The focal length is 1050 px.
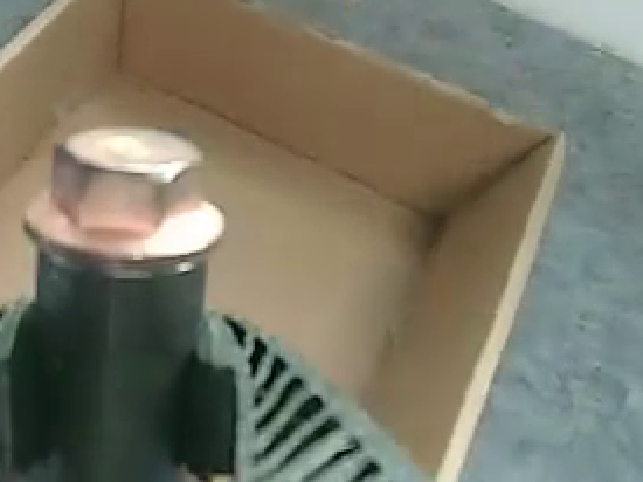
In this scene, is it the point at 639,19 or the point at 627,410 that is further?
the point at 639,19

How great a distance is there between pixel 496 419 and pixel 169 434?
211 millimetres

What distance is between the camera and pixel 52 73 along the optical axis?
1.039 feet

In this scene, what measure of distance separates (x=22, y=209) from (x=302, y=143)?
0.097 metres

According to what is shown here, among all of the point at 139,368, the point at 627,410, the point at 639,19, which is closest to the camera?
the point at 139,368

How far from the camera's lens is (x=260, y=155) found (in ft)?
1.163

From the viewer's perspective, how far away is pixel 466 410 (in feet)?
0.814

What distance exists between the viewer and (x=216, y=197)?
1.108 feet

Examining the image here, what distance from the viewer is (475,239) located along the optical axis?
322 mm

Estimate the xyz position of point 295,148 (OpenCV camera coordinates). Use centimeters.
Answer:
(-0.8, -3.1, 35.9)

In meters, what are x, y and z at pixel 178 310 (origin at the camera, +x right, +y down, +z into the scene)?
(-0.015, 0.007, 0.109)

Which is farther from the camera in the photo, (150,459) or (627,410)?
(627,410)

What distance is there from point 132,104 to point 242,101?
3.8 centimetres

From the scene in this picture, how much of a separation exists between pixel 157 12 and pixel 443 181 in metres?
0.108

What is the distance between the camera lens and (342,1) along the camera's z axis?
42.8cm

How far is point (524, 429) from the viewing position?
314 mm

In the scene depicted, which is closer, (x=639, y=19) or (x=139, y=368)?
(x=139, y=368)

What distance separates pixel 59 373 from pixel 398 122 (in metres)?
0.238

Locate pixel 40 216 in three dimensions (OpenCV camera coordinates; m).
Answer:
(-0.029, -0.002, 0.107)

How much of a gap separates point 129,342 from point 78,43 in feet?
0.773

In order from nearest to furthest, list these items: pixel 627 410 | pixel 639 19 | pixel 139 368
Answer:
1. pixel 139 368
2. pixel 627 410
3. pixel 639 19

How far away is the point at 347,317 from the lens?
0.321m

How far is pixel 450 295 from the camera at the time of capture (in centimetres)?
31.1
